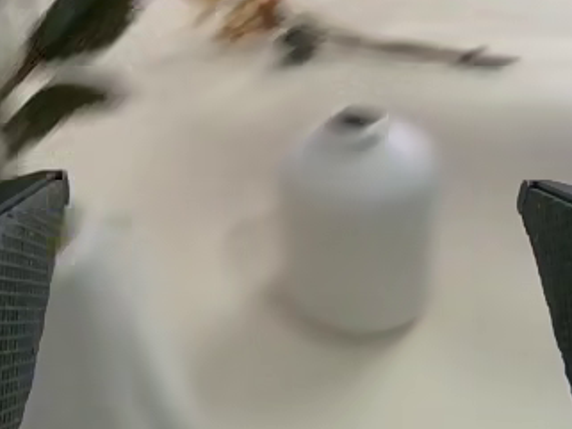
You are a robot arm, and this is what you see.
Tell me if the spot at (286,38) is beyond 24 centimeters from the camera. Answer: Yes.
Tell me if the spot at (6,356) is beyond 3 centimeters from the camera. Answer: Yes.
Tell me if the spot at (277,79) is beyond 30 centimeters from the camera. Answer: Yes.
